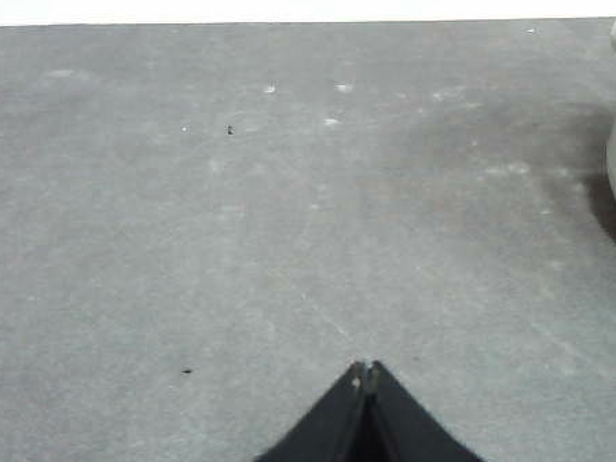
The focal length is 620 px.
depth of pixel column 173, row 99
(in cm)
about 51.8 centimeters

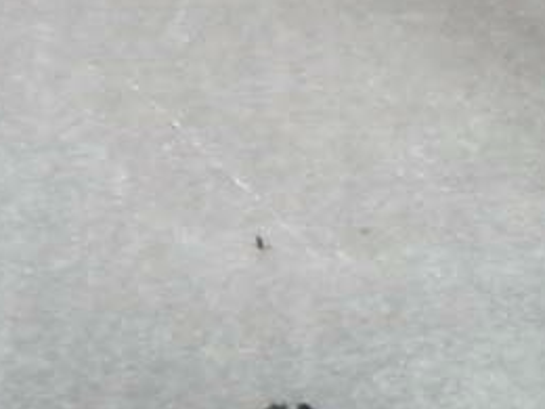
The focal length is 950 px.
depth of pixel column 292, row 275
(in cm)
about 24.0 centimeters

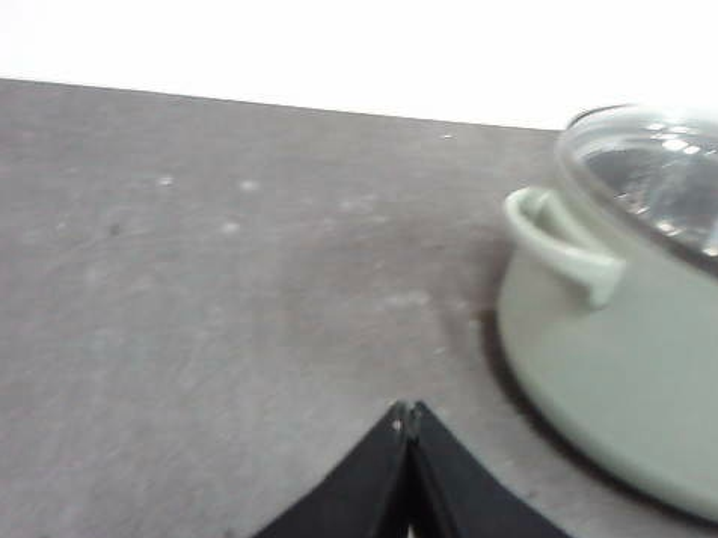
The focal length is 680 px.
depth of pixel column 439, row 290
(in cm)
about 47.5 centimeters

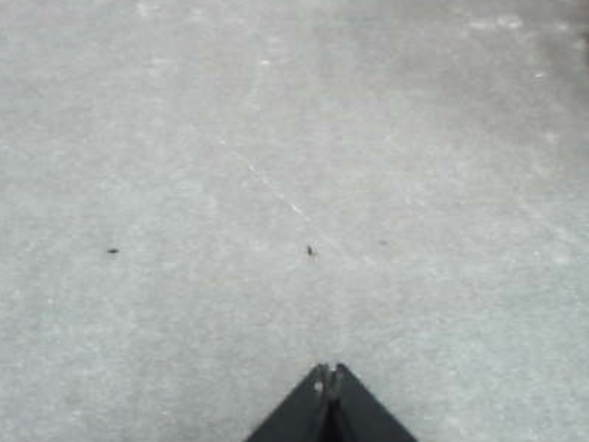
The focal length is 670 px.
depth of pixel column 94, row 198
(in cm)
about 26.8 centimeters

